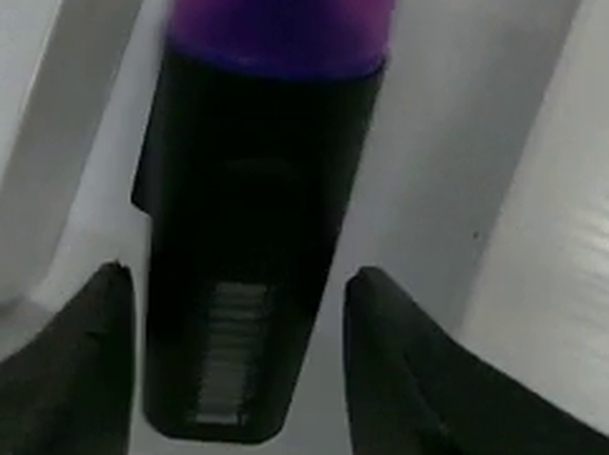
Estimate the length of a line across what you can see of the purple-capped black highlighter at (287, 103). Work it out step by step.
Actual size ~ 3.2 cm
Edge pixels: (160, 83), (369, 117)
Apparent size = sqrt((369 - 160)**2 + (117 - 83)**2) = 212 px
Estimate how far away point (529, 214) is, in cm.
20.6
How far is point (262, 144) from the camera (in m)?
0.14
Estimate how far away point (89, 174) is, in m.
0.23
